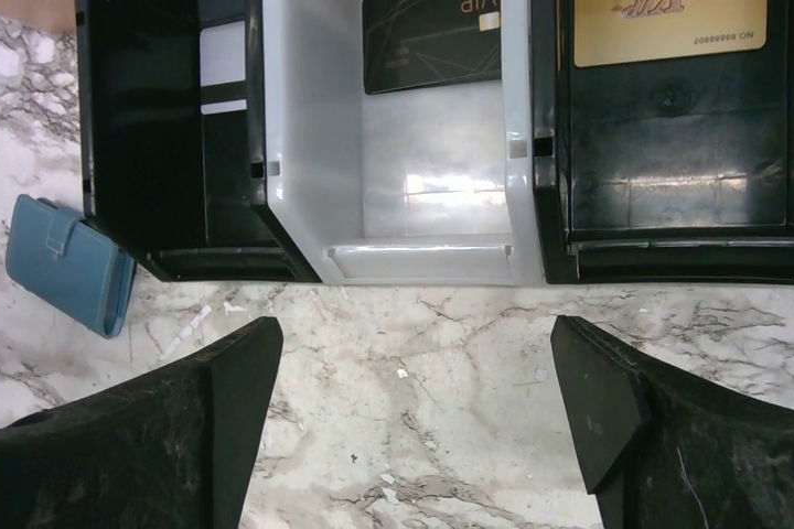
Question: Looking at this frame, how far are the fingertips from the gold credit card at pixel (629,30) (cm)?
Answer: 19.2 cm

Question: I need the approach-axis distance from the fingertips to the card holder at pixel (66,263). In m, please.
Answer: 0.142 m

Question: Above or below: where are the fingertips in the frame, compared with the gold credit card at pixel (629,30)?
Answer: below

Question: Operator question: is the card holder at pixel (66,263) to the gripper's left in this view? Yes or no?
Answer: yes

